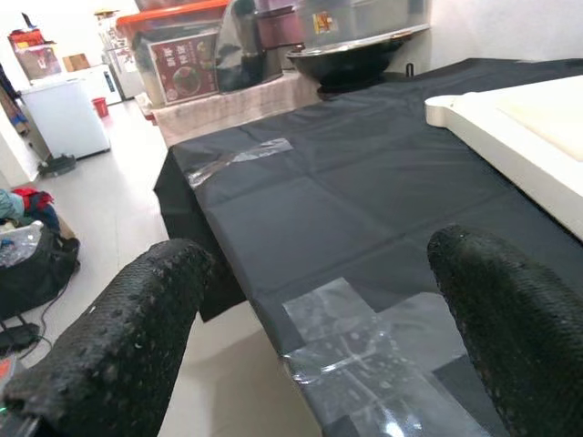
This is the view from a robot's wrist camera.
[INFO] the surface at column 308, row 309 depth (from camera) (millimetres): 303
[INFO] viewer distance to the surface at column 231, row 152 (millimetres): 666
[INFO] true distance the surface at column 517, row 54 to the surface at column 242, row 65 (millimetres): 777
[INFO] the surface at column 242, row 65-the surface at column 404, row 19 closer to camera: surface at column 404, row 19
